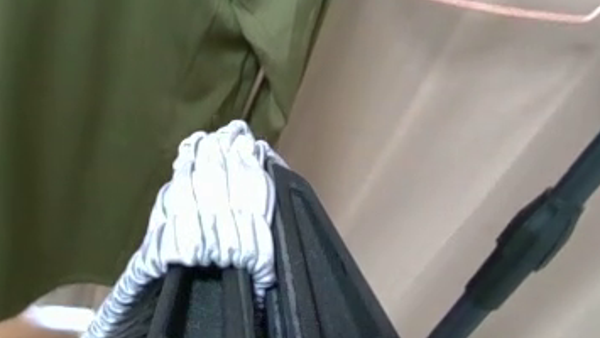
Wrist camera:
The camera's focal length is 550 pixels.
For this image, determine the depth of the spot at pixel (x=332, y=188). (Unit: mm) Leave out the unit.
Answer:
698
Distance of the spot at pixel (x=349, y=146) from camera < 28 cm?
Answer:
No.
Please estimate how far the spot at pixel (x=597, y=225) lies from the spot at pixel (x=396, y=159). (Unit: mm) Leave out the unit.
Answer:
212
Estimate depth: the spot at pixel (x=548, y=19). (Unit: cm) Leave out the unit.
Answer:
51.0
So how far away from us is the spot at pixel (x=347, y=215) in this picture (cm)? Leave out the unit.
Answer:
71.2
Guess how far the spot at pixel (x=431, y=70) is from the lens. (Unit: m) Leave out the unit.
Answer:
0.600
